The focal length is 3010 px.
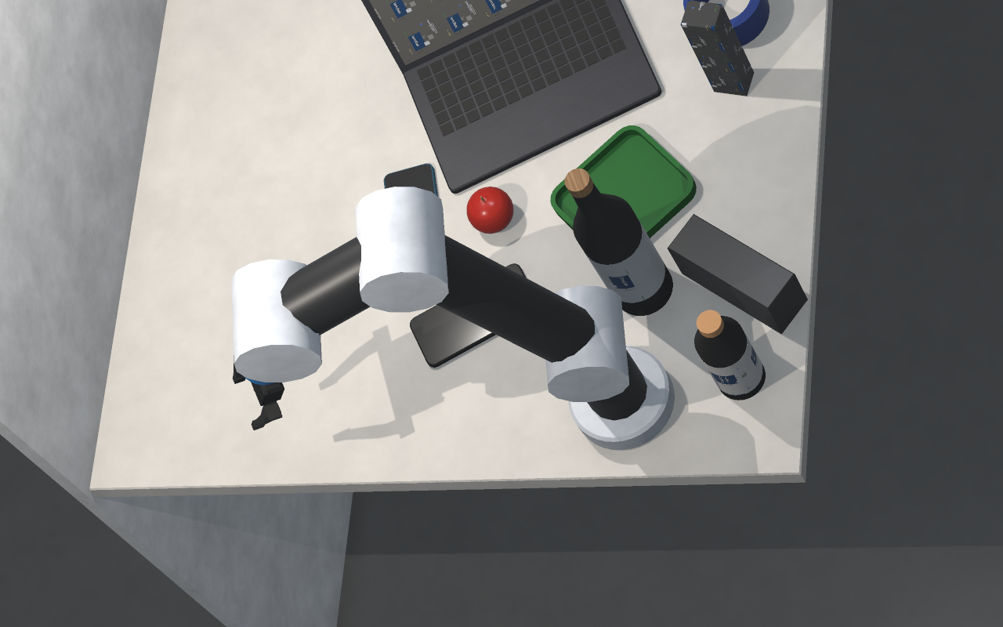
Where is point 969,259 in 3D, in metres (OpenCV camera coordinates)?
(0.718, -0.082, 4.607)

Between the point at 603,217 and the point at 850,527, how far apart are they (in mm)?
1117

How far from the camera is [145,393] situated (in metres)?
3.899

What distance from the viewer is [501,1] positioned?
3934mm

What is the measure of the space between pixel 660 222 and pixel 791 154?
18.3 centimetres

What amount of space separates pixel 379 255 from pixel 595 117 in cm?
69.3

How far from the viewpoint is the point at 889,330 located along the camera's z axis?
459.8 cm

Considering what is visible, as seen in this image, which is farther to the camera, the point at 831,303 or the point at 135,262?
the point at 831,303

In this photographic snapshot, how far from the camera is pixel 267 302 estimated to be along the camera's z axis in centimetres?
329.5

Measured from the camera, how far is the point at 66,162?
3839mm

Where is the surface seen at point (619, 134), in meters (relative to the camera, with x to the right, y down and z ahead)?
(0.150, -0.228, 3.827)

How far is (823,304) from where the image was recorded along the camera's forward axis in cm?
465.1

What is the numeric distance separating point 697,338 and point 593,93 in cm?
46.2

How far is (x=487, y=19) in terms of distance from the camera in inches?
155.37

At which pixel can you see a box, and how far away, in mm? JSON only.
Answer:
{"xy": [717, 48], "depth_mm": 3709}

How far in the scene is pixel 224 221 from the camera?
3973 millimetres

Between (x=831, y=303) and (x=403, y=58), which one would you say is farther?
(x=831, y=303)
